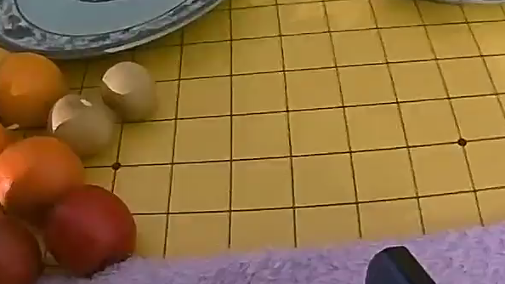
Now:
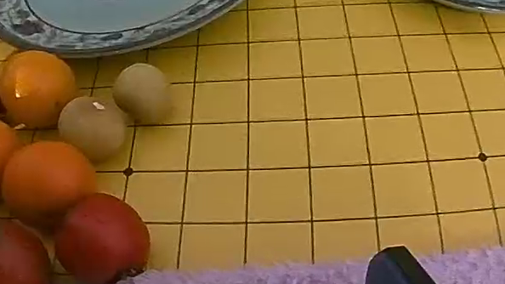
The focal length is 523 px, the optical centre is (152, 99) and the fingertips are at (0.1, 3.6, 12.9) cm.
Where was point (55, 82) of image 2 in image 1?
[45, 82]
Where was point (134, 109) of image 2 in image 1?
[121, 106]
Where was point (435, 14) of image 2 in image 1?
[414, 6]
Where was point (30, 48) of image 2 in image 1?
[21, 51]
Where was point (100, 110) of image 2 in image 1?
[88, 108]
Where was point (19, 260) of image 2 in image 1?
[11, 252]
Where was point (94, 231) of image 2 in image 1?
[82, 222]
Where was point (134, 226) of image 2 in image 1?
[122, 216]
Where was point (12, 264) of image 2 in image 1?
[4, 256]
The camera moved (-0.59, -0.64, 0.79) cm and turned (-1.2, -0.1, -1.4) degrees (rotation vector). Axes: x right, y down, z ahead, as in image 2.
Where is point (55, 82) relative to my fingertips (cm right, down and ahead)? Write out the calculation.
In image 1: (45, 82)
Lens distortion: small
Without the rotation = (45, 82) rotated by (1.2, 0.1, 1.4) degrees = (46, 68)
Disparity in y = 68 - 82 = -14 px
Pixels from centre = 68 - 99 = -31 px
Depth = (focal length · move down - pixels from centre · move ahead) / disparity = (523 · (-0.64) - (-31) · 0.79) / (-14) = (-334.72 - (-24.49)) / (-14) = -310.23 / (-14) = 22.2 cm
Right of the camera = (x - centre x) · depth / focal length = (55 - 152) · 22.2 / 523 = -4.1 cm
Down from the camera = (y - centre y) · depth / focal length = (82 - 99) · 22.2 / 523 = -0.7 cm
Offset = (right, down, depth) - fingertips = (-4.1, -0.7, 22.2) - (0.1, 3.6, 12.9) = (-4.2, -4.3, 9.3) cm
Would closing now pinch that exact spot? no
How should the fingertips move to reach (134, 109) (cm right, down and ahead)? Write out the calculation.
In image 1: (121, 106)
Lens distortion: small
Without the rotation = (121, 106) rotated by (1.2, 0.1, 1.4) degrees = (122, 94)
Disparity in y = 94 - 109 = -15 px
Pixels from centre = 94 - 99 = -5 px
Depth = (focal length · move down - pixels from centre · move ahead) / disparity = (523 · (-0.64) - (-5) · 0.79) / (-15) = (-334.72 - (-3.95)) / (-15) = -330.77 / (-15) = 22.1 cm
Right of the camera = (x - centre x) · depth / focal length = (134 - 152) · 22.1 / 523 = -0.8 cm
Down from the camera = (y - centre y) · depth / focal length = (109 - 99) · 22.1 / 523 = 0.4 cm
Offset = (right, down, depth) - fingertips = (-0.8, 0.4, 22.1) - (0.1, 3.6, 12.9) = (-0.9, -3.2, 9.2) cm
Would closing now pinch that exact spot? no
